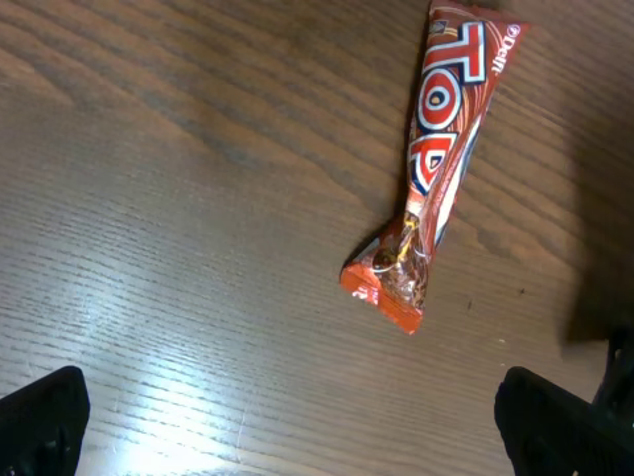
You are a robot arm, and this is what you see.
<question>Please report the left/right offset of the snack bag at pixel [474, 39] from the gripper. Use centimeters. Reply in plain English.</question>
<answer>9 centimeters right, approximately.</answer>
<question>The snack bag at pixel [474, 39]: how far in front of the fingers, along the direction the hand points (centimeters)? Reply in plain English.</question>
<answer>Approx. 17 centimeters.</answer>
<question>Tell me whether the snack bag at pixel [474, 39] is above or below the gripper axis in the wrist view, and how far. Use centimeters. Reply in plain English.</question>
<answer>Nudge it 7 centimeters up.</answer>
